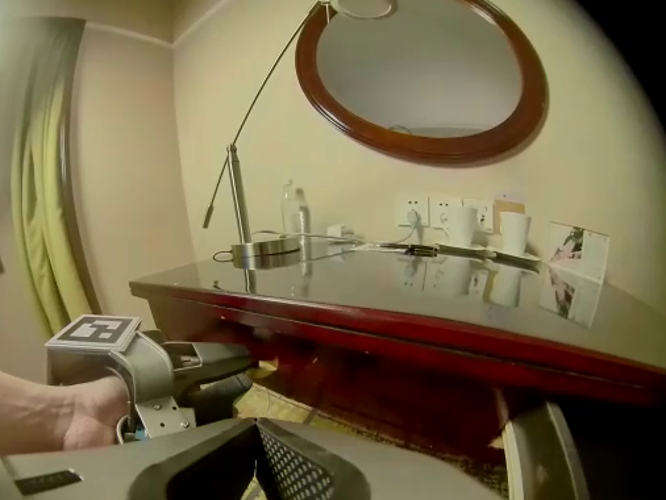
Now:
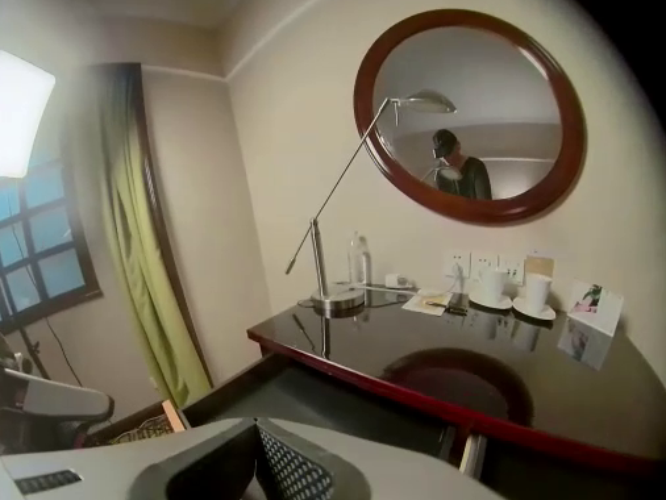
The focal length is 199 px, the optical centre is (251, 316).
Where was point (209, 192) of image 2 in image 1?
[131, 152]
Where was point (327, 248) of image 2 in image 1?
[258, 208]
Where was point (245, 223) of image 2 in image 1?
[171, 189]
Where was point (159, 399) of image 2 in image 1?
hidden
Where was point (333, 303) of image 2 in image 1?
[257, 246]
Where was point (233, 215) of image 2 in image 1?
[157, 179]
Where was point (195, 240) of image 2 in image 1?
[107, 202]
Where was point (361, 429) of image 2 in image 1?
hidden
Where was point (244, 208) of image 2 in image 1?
[171, 173]
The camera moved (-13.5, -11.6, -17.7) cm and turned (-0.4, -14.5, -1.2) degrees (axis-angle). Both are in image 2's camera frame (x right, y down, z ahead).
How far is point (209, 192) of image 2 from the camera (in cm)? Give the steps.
Match in image 1: (131, 152)
Lens distortion: too large to triangulate
Depth: about 101.4 cm
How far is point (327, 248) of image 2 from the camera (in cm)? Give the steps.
Match in image 1: (258, 208)
Lens distortion: too large to triangulate
Depth: about 89.6 cm
